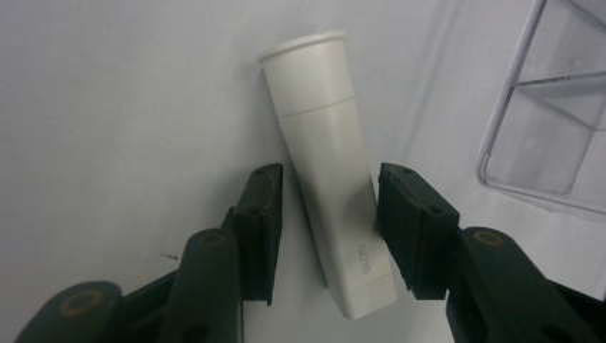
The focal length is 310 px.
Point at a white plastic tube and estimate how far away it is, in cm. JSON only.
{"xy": [306, 67], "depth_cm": 8.2}
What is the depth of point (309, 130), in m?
0.088
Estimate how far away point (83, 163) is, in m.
0.092
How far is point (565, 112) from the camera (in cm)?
14.1
